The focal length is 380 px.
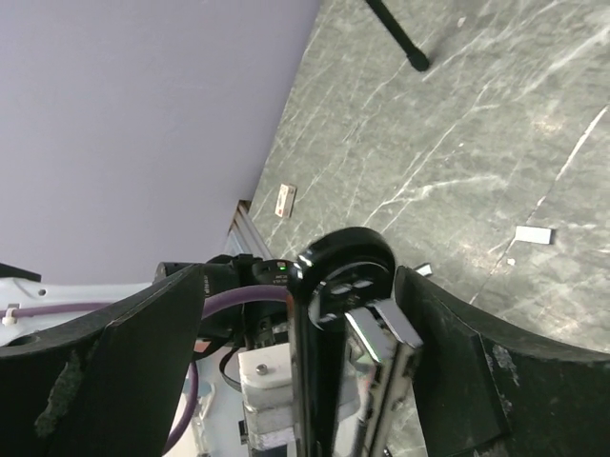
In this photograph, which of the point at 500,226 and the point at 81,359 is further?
the point at 500,226

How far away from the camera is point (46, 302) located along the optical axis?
31.6 cm

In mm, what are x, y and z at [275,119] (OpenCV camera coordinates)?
(-72, -215, 754)

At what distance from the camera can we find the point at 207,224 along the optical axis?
32.34 inches

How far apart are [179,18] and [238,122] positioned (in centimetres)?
19.9

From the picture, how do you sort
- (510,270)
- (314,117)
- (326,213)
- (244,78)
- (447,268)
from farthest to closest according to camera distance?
(244,78) > (314,117) > (326,213) > (447,268) > (510,270)

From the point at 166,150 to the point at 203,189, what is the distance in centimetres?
11.2

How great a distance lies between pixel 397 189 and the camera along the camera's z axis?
17.56 inches

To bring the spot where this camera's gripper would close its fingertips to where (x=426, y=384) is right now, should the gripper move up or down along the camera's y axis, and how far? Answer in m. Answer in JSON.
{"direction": "down", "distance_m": 0.027}

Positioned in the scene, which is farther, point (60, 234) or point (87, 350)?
point (60, 234)

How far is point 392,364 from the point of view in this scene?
9.9 centimetres

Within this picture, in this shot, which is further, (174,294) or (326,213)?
(326,213)

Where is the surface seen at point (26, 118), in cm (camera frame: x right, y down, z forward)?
(-44.3, -16.8, 57.6)

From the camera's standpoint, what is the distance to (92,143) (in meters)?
0.635

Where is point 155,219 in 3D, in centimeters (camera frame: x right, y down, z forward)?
(-31.8, -1.4, 76.3)

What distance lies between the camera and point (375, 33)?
0.509 m

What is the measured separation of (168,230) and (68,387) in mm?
766

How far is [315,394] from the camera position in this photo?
0.133 meters

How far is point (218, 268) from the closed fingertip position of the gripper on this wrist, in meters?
0.151

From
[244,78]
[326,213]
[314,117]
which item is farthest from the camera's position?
[244,78]

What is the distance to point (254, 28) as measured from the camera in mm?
646

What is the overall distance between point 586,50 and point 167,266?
0.365 m

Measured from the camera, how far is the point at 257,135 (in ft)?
2.486

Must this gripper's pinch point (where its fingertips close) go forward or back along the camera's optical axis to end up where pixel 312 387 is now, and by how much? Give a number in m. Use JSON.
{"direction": "back", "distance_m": 0.019}

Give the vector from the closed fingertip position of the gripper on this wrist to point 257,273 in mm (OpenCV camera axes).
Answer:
(-38, 20, 154)

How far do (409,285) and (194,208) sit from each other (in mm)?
718

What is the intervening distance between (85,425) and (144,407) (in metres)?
0.026
